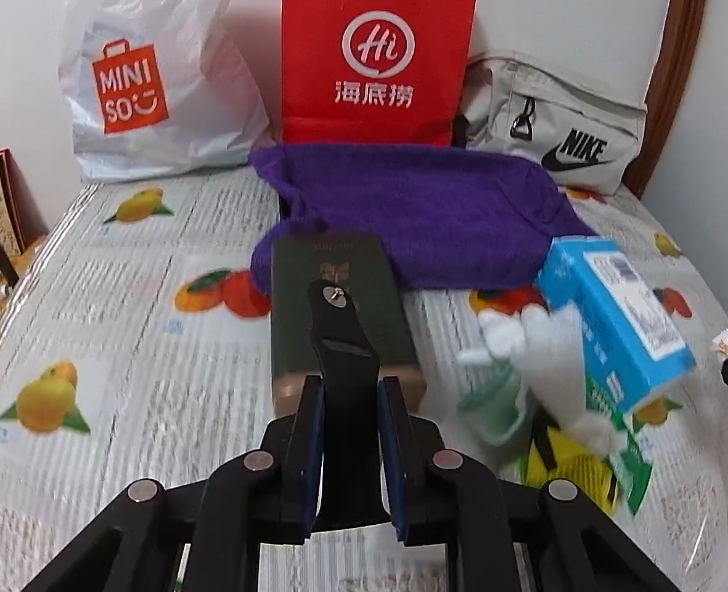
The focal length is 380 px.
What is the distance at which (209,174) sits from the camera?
0.41 m

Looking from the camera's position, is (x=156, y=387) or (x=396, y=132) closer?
(x=156, y=387)

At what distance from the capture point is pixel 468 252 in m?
0.30

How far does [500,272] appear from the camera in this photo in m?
0.32

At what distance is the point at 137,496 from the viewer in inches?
2.28

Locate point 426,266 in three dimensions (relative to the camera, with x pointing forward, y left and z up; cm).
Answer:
(29.6, -5.0, 2.3)

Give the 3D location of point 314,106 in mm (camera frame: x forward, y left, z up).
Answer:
(425, 60, 235)

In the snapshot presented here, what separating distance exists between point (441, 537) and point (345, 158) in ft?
1.36

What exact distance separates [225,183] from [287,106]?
0.13m

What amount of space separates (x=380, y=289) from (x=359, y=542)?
149 mm

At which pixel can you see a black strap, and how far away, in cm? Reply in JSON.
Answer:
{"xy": [342, 337], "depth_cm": 12.6}

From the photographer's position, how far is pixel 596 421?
0.17 metres

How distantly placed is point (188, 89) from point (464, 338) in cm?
34.9

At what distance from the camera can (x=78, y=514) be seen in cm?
15.1

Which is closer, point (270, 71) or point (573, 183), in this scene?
point (270, 71)

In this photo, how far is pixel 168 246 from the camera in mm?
319

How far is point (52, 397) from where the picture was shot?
198 millimetres

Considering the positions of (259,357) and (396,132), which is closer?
(259,357)
